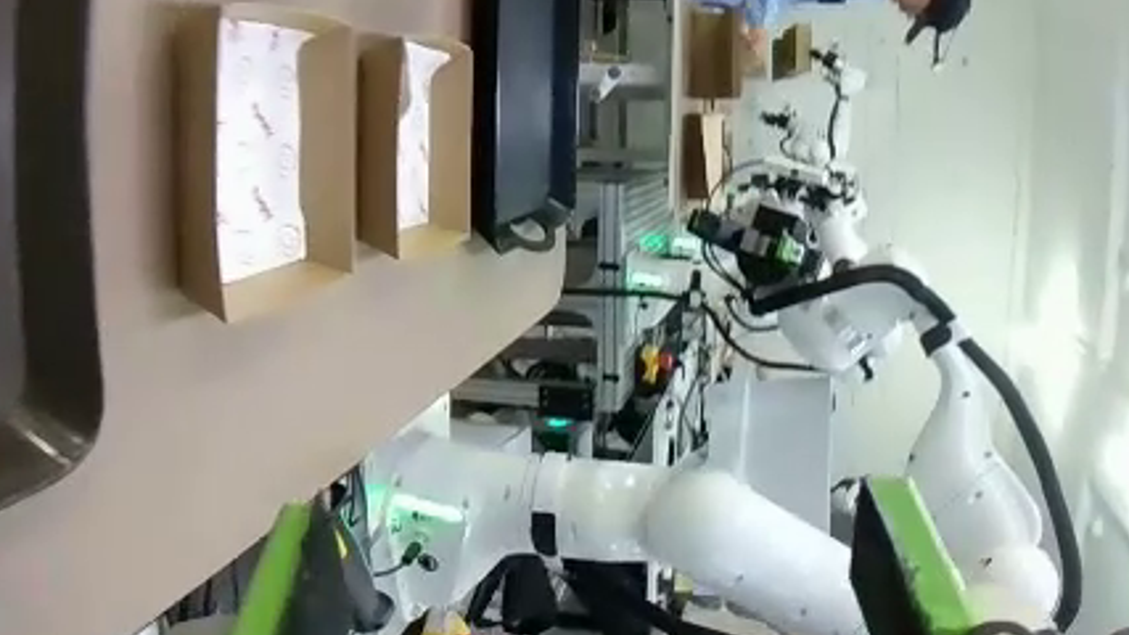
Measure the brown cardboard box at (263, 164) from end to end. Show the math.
Physical span ≈ 15.7 cm
Edges: (262, 311), (266, 7)
Span in the image = √((266 - 262)² + (311 - 7)²) = 304 px
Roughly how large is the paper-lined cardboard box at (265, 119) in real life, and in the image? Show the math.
Physical span ≈ 15.7 cm
Edges: (265, 6), (265, 310)
Span in the image = 310 - 6 = 304 px
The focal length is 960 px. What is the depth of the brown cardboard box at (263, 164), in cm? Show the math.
Distance from the camera = focal length × physical span / span in the image = 960 × 15.7 / 304 = 49.6 cm
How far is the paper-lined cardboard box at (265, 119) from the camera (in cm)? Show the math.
Distance from the camera = focal length × physical span / span in the image = 960 × 15.7 / 304 = 49.6 cm
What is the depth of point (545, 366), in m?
2.642
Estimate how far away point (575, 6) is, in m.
1.049
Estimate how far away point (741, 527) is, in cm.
91.3
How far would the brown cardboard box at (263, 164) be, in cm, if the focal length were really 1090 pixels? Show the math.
Distance from the camera = focal length × physical span / span in the image = 1090 × 15.7 / 304 = 56.3 cm
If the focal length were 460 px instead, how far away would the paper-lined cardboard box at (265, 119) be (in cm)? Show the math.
Distance from the camera = focal length × physical span / span in the image = 460 × 15.7 / 304 = 23.8 cm
